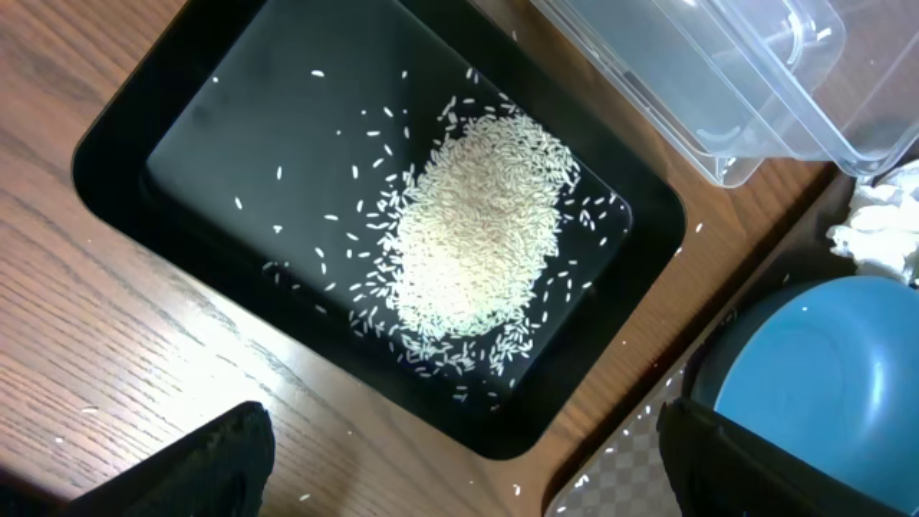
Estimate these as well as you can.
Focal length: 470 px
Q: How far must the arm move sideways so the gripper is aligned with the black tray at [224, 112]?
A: 12.6 cm left.
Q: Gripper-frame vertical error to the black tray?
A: 3.4 cm up.
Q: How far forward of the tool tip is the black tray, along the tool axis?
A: 18.3 cm.
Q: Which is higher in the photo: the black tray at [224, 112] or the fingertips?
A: The black tray at [224, 112].
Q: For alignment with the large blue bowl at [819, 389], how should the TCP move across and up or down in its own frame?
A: 27.0 cm right and 17.0 cm down.
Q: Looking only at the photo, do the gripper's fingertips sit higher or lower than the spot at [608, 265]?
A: Lower.
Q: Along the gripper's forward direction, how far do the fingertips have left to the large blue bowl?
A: 20.0 cm.
